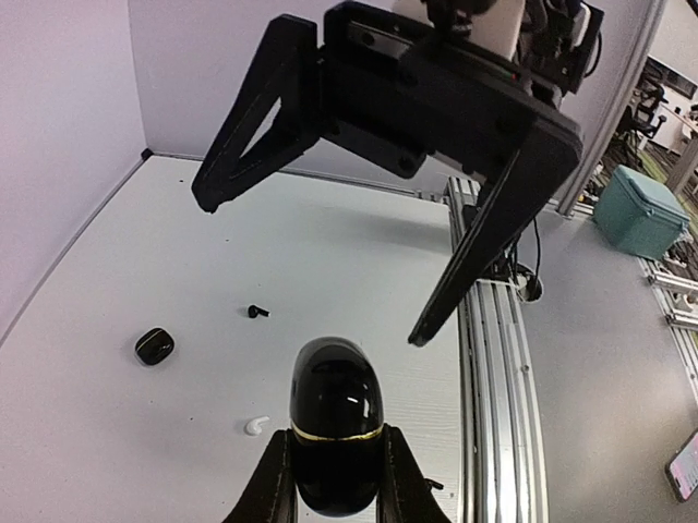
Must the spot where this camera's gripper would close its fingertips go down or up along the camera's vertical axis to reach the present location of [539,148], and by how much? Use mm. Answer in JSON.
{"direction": "up", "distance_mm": 87}

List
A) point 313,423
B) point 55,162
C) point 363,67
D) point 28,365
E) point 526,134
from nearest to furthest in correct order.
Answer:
1. point 313,423
2. point 526,134
3. point 363,67
4. point 28,365
5. point 55,162

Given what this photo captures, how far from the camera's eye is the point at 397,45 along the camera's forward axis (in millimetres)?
132

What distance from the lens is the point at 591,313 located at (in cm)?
59.5

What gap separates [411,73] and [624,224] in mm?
876

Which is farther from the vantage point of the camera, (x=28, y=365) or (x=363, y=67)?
(x=28, y=365)

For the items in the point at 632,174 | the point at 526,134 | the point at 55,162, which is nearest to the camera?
the point at 526,134

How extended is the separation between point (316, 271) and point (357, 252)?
0.286 feet

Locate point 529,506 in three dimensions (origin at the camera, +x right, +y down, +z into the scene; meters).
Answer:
(0.240, 0.316, 0.351)

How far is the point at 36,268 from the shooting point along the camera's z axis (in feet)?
1.691

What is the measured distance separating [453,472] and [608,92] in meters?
0.782

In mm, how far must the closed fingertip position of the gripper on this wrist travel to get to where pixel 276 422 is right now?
371

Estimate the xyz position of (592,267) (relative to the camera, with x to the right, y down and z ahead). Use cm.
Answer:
(55.8, 2.7, 68.6)

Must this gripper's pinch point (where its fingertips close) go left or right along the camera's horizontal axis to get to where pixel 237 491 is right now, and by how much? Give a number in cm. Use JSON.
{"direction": "left", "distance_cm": 11.6}

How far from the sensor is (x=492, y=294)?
600 mm

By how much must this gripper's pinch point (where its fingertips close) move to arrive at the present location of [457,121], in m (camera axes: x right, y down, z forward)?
(0.045, -0.104, 0.037)

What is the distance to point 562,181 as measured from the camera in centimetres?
10.3

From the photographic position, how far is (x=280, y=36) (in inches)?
4.90

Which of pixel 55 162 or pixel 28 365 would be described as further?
pixel 55 162

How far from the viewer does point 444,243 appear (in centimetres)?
69.1

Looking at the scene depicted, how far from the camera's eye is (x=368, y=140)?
16.3 centimetres

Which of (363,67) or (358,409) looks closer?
(358,409)

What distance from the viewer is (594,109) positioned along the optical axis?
630mm

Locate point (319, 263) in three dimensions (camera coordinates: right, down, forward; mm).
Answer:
(-33, 13, 621)

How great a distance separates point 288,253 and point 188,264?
0.172 metres

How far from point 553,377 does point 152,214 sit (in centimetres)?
76.8

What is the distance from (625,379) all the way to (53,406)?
90.1cm
